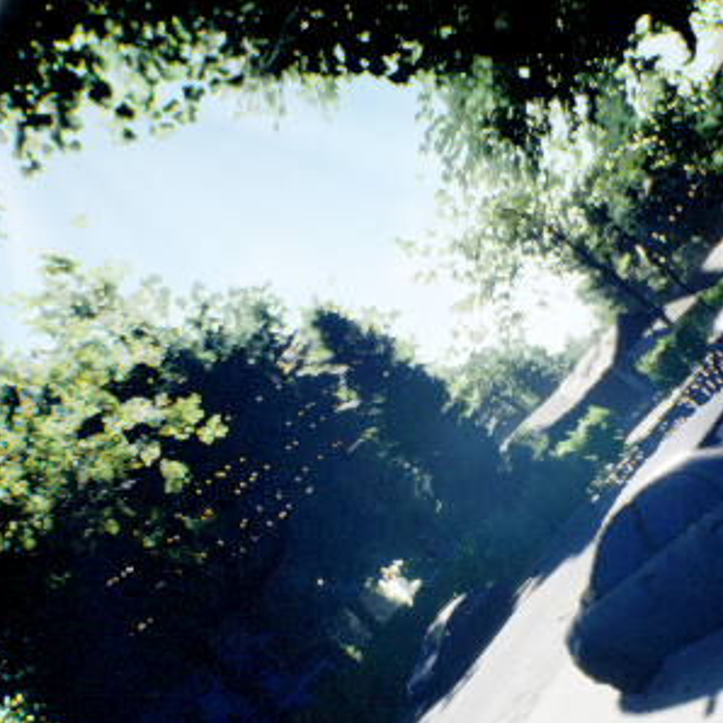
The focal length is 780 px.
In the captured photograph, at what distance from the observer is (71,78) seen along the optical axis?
14.9m

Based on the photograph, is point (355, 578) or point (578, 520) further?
point (355, 578)

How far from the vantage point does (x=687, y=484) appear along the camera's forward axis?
19.1 feet

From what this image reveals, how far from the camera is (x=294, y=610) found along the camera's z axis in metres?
68.0

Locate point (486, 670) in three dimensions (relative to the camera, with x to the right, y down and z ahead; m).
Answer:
(3.17, 7.84, 18.65)

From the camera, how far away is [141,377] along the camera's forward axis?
5615cm

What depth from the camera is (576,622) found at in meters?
7.60

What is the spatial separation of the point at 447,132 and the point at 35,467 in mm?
15482

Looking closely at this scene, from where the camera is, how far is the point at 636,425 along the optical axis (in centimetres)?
5300

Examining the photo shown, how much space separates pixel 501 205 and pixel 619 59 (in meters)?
46.4

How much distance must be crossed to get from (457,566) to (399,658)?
194 inches

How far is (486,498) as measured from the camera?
130 ft

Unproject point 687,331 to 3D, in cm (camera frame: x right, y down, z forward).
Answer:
(2202, -200, 4976)

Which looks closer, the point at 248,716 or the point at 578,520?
the point at 578,520

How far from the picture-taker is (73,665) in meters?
63.6

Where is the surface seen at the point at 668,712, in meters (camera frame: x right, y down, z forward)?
(2.74, 3.14, 6.32)

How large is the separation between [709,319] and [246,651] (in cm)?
4611

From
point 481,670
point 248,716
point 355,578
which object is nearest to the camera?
point 481,670

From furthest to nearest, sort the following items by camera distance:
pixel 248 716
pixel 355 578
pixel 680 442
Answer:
pixel 355 578 > pixel 248 716 > pixel 680 442

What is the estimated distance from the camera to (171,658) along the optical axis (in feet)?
194

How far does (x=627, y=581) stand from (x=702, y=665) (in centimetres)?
104

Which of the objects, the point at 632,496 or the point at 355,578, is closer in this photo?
the point at 632,496

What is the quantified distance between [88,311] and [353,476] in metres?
24.2
